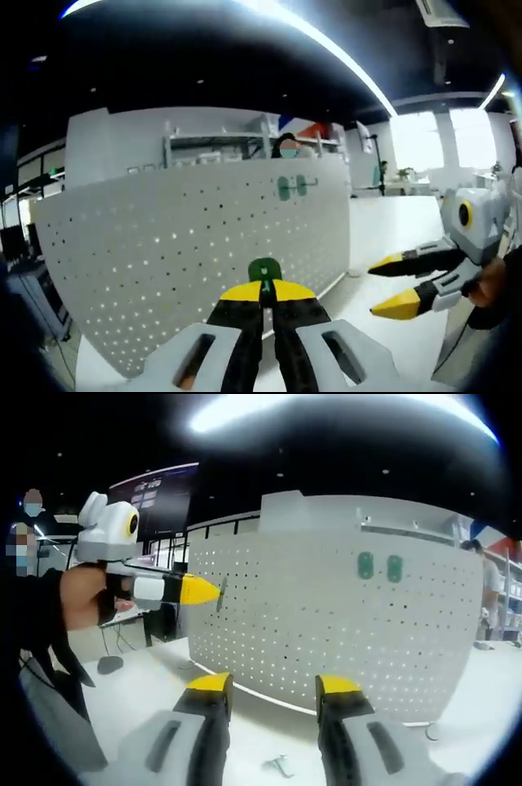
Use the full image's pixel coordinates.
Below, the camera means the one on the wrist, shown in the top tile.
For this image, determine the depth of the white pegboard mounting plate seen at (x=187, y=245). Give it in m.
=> 0.221 m
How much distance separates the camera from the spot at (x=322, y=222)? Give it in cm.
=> 40.0 cm
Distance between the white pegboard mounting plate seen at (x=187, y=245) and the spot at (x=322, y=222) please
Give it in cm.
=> 30.4 cm
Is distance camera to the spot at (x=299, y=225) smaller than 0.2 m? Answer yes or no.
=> no
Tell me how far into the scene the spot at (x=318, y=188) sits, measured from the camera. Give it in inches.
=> 15.4 in
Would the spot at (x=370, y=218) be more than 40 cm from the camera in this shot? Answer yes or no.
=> yes
